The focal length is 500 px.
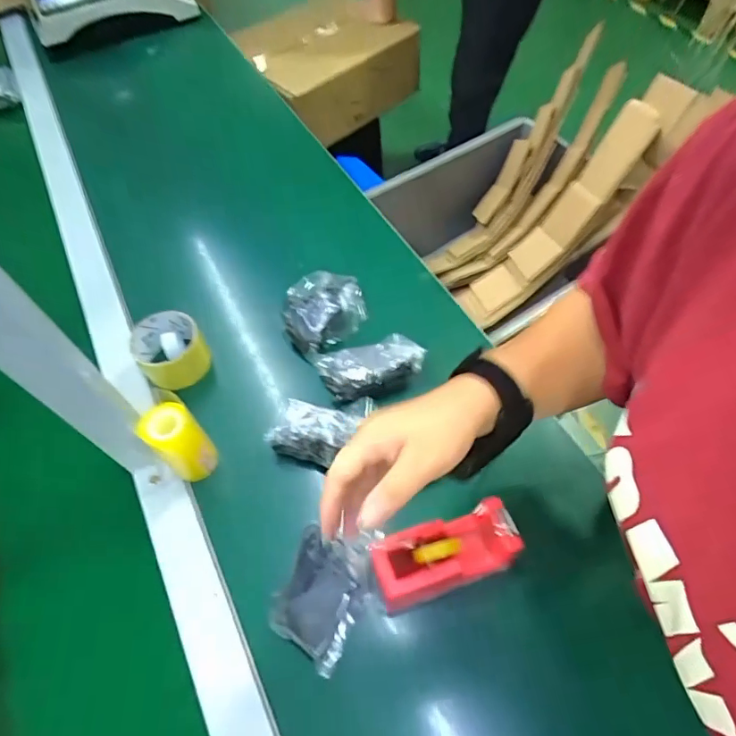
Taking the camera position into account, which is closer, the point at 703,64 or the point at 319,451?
the point at 319,451

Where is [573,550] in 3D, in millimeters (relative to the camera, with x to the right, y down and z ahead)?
(212, 188, 513)

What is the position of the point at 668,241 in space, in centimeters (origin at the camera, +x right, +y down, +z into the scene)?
(15.6, -6.6, 25.9)

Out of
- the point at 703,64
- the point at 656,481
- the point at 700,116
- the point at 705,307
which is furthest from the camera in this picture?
the point at 703,64

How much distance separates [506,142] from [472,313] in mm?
366

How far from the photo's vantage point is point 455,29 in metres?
1.359

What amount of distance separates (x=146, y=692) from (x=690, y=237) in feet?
1.976

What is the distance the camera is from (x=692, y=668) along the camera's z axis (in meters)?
0.246

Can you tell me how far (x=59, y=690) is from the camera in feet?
1.568

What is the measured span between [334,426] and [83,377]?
0.795ft

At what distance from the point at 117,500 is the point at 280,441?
181 mm

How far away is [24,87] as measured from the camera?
1.120 m

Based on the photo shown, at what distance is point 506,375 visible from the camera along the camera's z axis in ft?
1.164

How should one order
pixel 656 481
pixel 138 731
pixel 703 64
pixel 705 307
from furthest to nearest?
pixel 703 64 → pixel 138 731 → pixel 656 481 → pixel 705 307

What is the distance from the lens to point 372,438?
319 mm

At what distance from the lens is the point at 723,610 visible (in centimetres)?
22.4

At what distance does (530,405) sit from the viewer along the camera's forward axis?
35.8 centimetres

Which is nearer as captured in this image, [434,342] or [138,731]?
[138,731]

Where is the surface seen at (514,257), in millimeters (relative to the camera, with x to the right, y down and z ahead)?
(278, -209, 946)

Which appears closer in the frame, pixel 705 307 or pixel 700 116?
pixel 705 307

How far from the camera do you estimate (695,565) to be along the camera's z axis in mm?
242

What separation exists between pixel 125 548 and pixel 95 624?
0.248 ft

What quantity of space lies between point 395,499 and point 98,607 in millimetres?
391
